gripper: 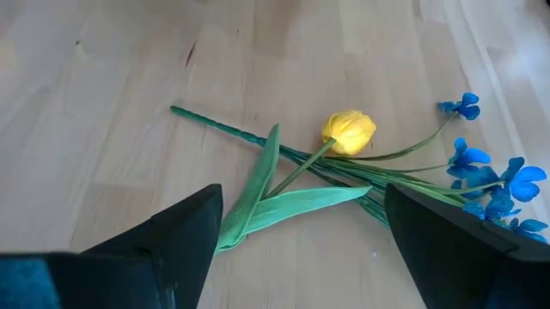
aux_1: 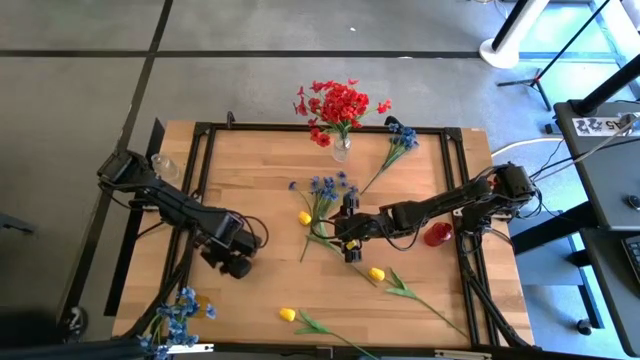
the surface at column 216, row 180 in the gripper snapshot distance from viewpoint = 0.198 m
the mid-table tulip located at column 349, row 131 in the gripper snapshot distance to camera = 0.203 m
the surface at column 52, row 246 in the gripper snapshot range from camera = 0.162 m
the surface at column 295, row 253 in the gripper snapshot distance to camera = 0.189 m
